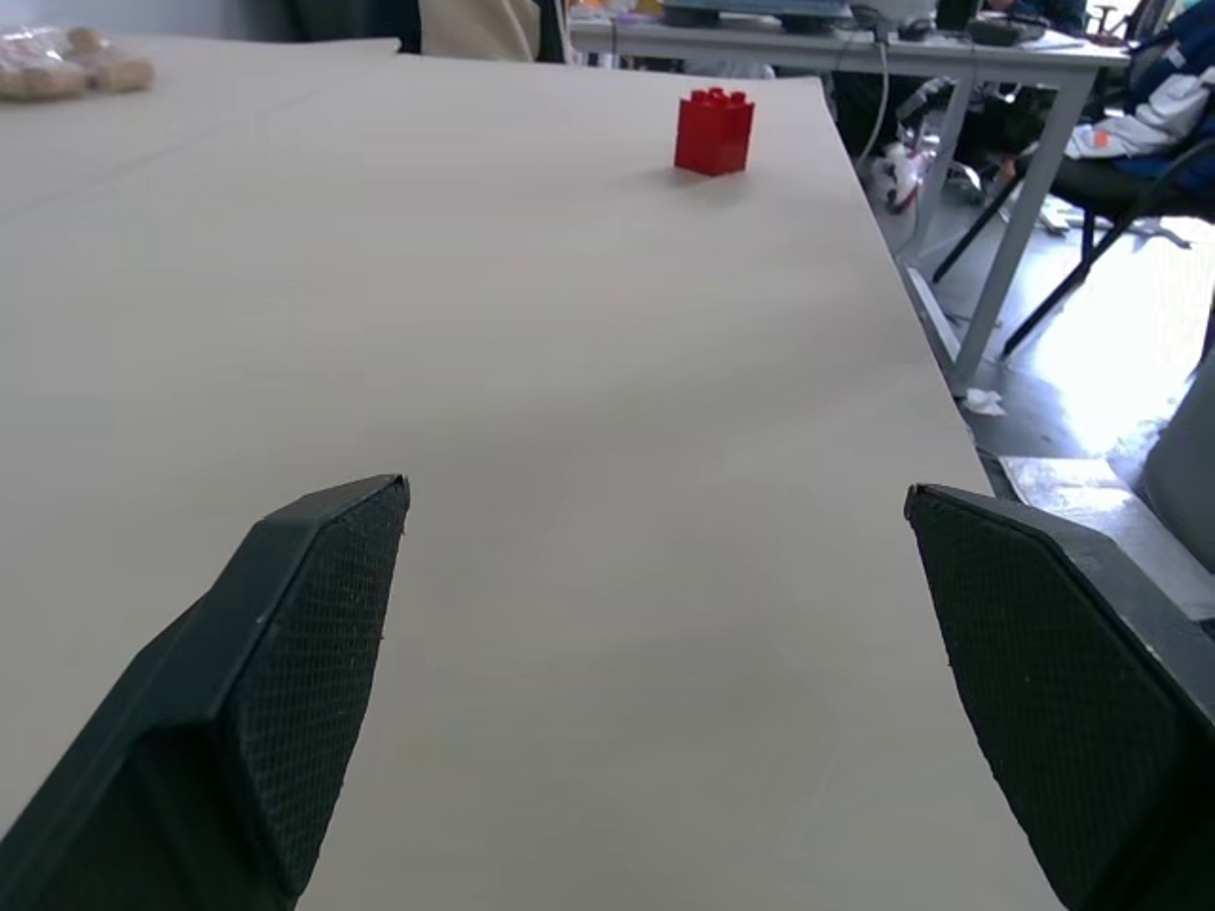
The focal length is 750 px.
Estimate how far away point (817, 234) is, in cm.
37.5
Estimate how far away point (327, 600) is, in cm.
7.4
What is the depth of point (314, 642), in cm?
7.0
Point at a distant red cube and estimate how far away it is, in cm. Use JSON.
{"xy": [716, 130], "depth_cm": 43.3}
